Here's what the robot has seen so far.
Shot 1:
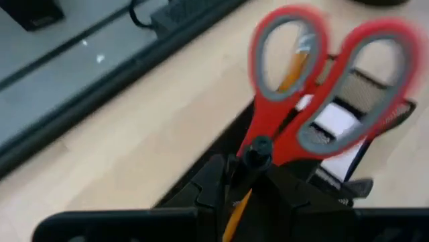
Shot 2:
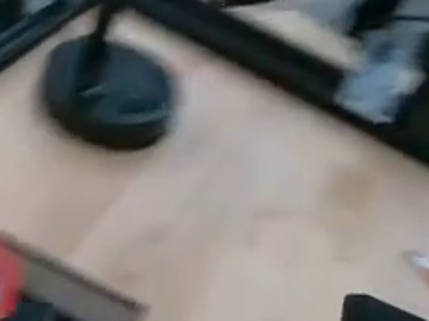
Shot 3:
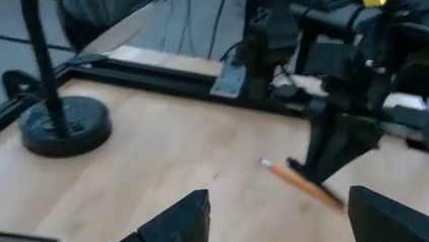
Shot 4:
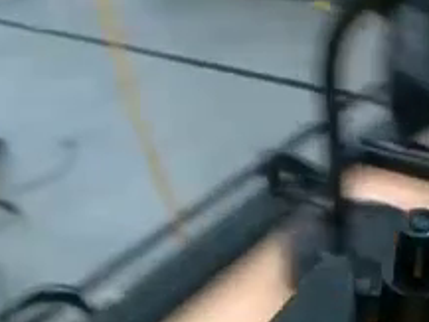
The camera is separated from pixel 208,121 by 300 centimeters.
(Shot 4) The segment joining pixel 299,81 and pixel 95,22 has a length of 183 centimeters.
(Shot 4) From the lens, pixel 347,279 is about 9 centimeters away.
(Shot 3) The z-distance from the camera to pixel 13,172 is 46 centimeters.
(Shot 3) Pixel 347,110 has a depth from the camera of 32 centimeters.
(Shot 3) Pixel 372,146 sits 32 centimeters from the camera.
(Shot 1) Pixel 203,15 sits 27 centimeters from the camera.
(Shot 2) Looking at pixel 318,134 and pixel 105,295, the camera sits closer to pixel 105,295.
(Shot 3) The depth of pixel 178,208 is 9 centimeters.
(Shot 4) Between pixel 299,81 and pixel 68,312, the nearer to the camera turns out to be pixel 68,312.
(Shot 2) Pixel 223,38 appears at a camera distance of 67 centimeters.
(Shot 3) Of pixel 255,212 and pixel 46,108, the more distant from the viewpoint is pixel 46,108.
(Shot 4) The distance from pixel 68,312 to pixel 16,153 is 126 centimeters.
